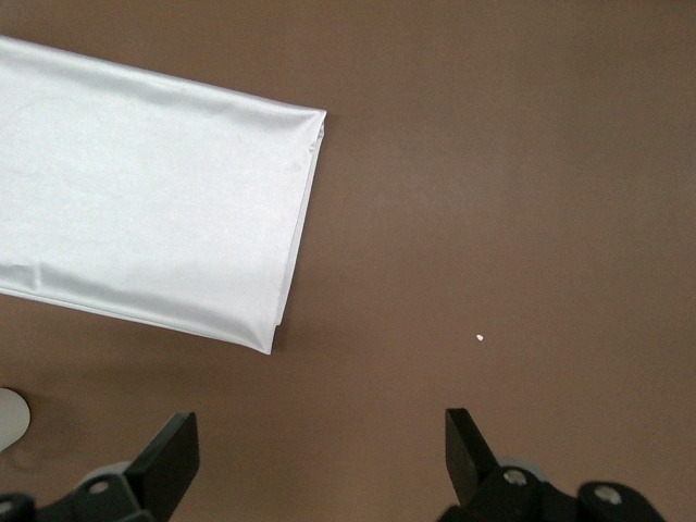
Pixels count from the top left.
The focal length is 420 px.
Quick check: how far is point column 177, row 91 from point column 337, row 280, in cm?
Approximately 34.4 centimetres.

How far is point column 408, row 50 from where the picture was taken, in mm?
Estimated at 581 millimetres.

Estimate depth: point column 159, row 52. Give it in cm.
I'd estimate 57.9 centimetres.

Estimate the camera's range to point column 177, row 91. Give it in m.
Roughly 0.579 metres.

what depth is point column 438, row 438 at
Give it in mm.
I'd estimate 621 millimetres.

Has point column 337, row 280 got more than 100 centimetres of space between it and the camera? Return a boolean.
False

